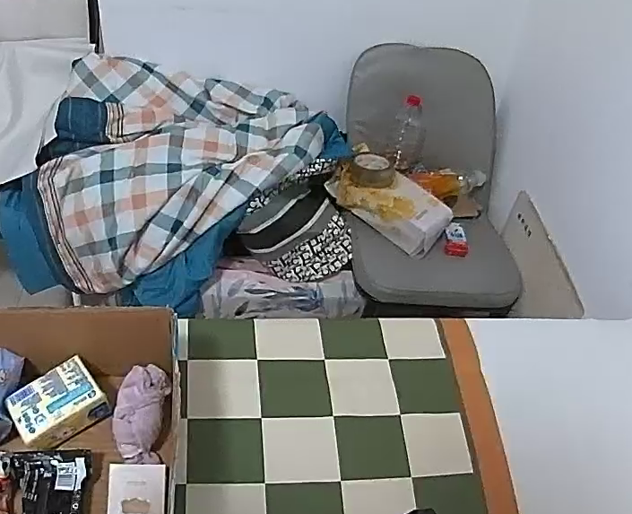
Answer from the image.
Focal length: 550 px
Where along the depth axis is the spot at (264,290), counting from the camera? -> 117.3 centimetres
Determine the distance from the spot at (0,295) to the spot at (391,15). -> 131.6 centimetres
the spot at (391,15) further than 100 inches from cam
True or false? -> false
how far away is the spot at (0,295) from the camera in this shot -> 144.1 centimetres
